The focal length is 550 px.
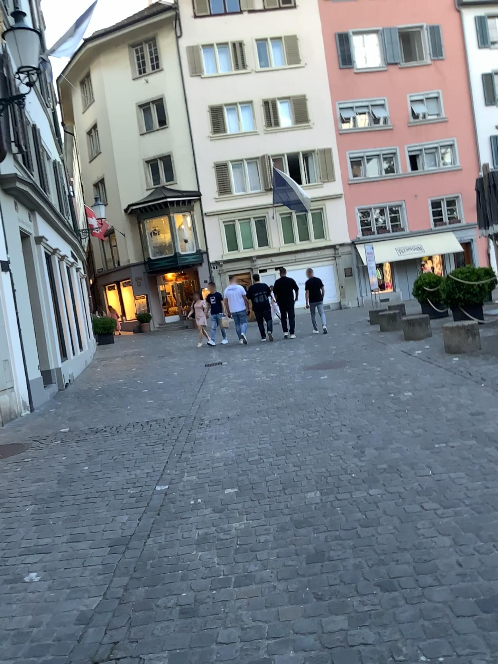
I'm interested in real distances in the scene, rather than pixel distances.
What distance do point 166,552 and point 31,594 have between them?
2.17ft

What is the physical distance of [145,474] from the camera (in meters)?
4.27

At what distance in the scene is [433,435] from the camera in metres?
4.11

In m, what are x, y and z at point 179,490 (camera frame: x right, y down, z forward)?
(-0.47, 1.14, 3.81)

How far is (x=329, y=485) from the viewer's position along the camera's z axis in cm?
345

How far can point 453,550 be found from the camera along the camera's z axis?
246 centimetres

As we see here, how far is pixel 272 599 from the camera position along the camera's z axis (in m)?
2.29

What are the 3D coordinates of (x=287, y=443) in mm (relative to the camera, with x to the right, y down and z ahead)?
(326, 965, 4492)

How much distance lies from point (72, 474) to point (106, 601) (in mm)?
2100

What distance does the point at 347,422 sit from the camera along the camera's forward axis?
15.7 ft

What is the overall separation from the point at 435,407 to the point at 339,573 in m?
2.71

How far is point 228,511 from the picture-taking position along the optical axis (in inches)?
130

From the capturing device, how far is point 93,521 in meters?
3.45

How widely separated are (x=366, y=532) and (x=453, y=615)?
2.48ft

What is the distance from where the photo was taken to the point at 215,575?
8.40 ft

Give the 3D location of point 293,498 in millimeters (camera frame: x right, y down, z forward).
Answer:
(274, 1048, 3346)
